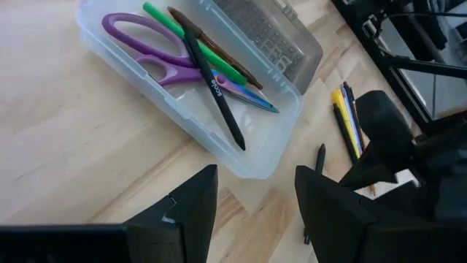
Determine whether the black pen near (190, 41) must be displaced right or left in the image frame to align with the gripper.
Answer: Right.
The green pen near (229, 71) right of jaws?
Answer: No.
